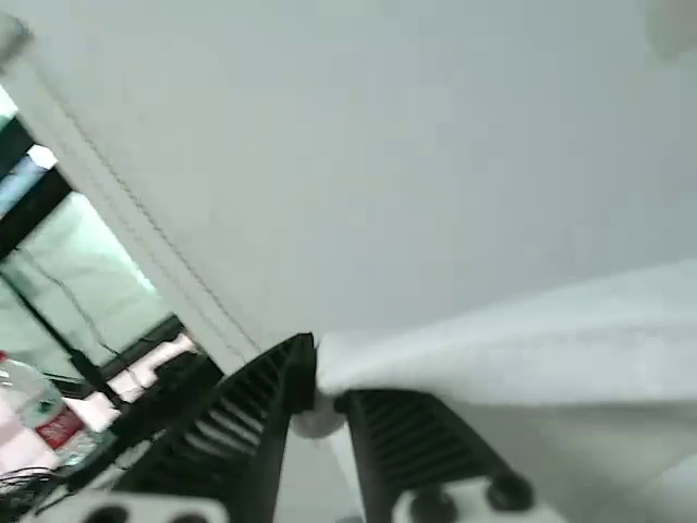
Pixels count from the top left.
Which of the spot at pixel (391, 455) or the spot at pixel (465, 158) is the shorter distance from the camera?
The spot at pixel (391, 455), it seems.
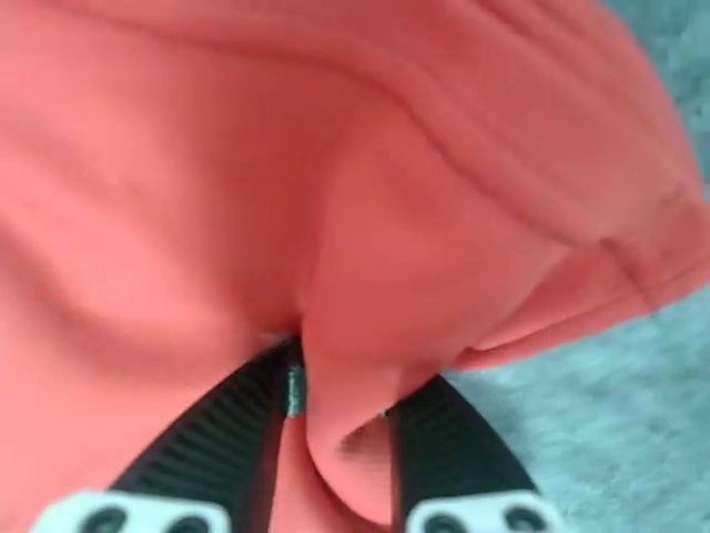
Which of the spot at pixel (563, 441) or the spot at pixel (232, 452) is the shorter distance from the camera?
The spot at pixel (232, 452), it seems.
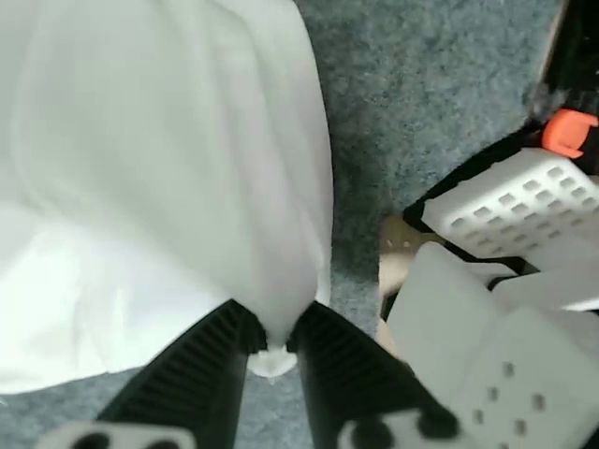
Which of the spot at pixel (53, 18) or the spot at pixel (277, 350) is the shorter distance from the camera?
The spot at pixel (53, 18), it seems.
